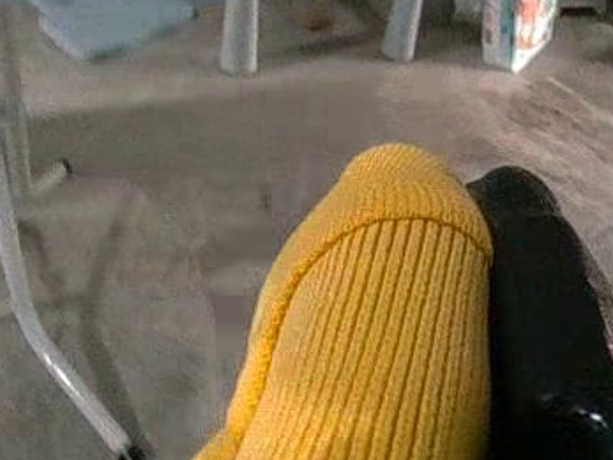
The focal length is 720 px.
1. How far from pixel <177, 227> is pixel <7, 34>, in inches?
About 20.6 inches
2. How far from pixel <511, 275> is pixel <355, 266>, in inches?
About 0.6 inches
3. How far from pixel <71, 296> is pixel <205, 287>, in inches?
About 7.4 inches
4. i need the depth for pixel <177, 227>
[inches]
About 47.5 inches
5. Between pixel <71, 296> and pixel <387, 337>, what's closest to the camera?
Pixel <387, 337>
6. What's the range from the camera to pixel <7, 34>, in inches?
About 28.5 inches
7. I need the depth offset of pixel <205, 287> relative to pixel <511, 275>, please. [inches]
About 41.4 inches
